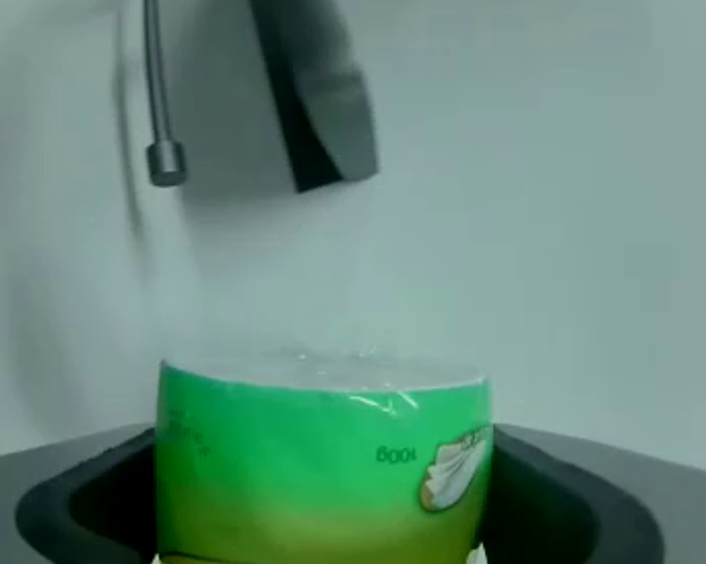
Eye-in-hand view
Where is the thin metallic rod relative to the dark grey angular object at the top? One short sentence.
The thin rod is next to the dark grey angular object, on its left.
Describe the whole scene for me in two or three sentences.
A round green and yellow package with a clear, shiny plastic look sits at the bottom center, with dark gripper parts on either side of it. Behind it is a plain pale grey surface. At the top left, a thin metallic rod with a thicker tip and a dark grey angular object extend into view.
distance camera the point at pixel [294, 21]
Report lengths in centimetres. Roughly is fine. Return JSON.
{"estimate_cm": 8}
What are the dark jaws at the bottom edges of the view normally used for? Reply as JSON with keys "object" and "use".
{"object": "gripper jaws", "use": "grasping and holding objects"}
